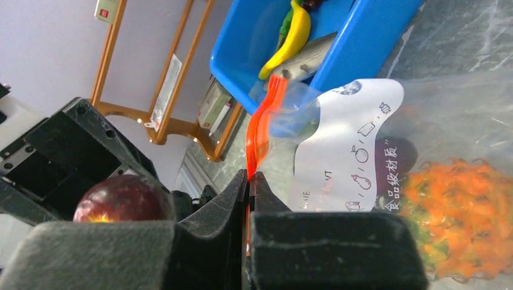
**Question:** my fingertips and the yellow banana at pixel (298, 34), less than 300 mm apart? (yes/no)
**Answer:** no

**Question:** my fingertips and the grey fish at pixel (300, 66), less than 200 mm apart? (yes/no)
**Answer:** no

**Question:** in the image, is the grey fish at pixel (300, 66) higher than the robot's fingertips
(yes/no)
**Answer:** yes

